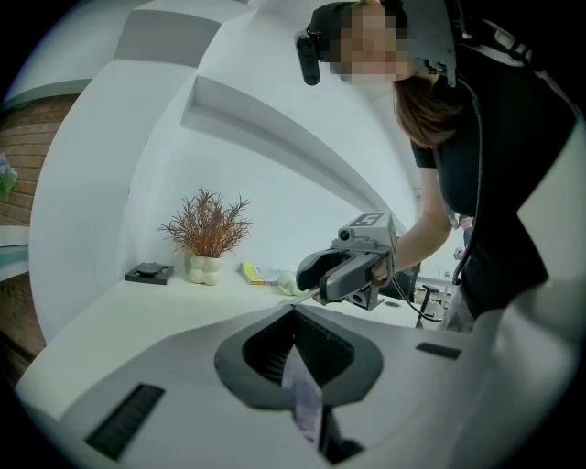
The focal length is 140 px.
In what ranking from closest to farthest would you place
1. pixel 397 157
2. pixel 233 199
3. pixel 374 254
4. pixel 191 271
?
pixel 374 254, pixel 191 271, pixel 233 199, pixel 397 157

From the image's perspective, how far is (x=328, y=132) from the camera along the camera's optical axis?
2.193ft

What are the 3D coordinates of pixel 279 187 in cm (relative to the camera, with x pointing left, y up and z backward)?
(6.5, 25.4, -68.7)

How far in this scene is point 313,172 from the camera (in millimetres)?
819

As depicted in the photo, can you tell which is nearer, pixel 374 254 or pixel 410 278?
pixel 374 254

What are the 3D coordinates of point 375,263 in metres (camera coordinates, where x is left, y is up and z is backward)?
(-0.126, -0.041, -0.188)

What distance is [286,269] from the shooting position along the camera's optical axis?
0.74 meters

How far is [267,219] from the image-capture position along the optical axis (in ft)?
2.17

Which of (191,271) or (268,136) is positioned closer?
(191,271)

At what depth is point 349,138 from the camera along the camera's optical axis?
79.4cm

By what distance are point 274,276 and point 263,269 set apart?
0.09 m

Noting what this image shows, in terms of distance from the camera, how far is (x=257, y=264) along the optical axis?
2.105 ft

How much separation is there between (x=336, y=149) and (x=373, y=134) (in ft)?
2.53

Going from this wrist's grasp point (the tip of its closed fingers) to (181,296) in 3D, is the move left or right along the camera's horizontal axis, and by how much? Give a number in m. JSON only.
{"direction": "left", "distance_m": 0.257}

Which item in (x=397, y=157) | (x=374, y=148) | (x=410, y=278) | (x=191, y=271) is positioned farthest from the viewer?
(x=397, y=157)

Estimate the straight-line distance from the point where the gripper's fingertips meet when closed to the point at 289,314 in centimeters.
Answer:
1.7

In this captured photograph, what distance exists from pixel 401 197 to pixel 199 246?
219.1 centimetres

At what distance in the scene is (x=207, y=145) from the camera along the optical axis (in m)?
0.47

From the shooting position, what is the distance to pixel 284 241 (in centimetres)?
72.4

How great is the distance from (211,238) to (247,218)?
0.27 metres

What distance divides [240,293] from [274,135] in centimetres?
75.4

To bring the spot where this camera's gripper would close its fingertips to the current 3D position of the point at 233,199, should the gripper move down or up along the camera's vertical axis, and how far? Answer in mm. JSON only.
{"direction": "up", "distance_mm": 215}

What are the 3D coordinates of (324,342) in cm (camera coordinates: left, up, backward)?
(-1.9, -6.3, -6.9)

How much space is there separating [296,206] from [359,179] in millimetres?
581

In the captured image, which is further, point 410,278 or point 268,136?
point 410,278

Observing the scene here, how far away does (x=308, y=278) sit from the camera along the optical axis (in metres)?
0.17

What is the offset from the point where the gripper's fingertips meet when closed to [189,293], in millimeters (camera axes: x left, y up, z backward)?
(253, -82, -160)
